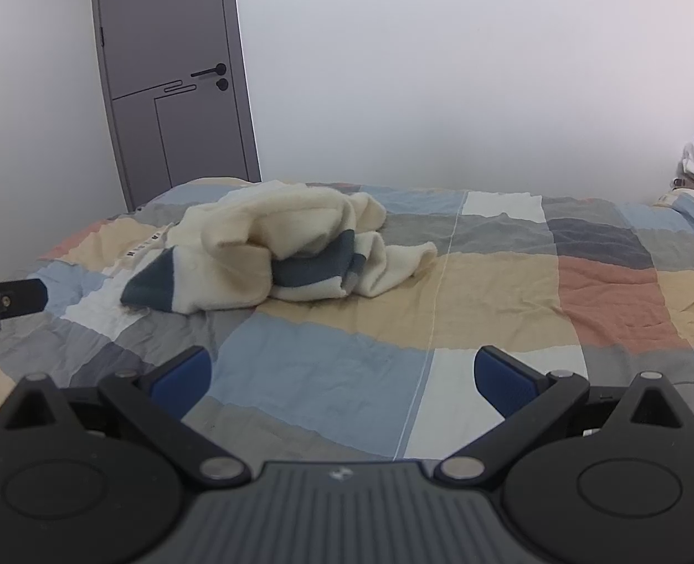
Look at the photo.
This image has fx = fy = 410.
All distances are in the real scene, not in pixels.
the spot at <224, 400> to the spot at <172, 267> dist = 26.4 centimetres
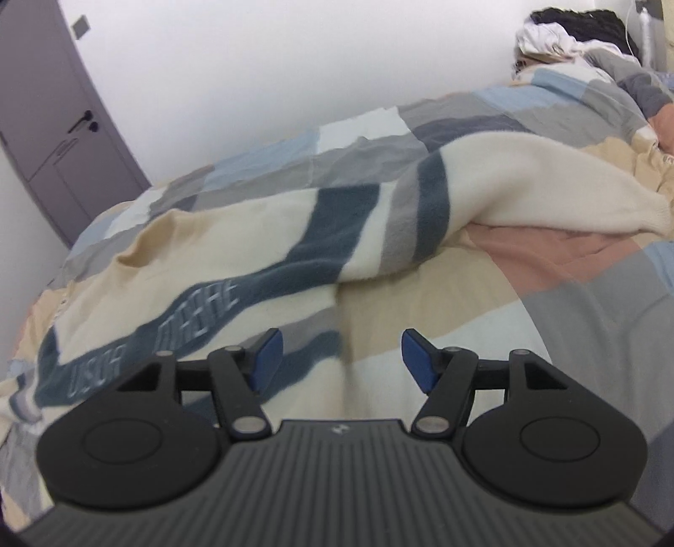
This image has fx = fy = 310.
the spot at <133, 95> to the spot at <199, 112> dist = 33.9 centimetres
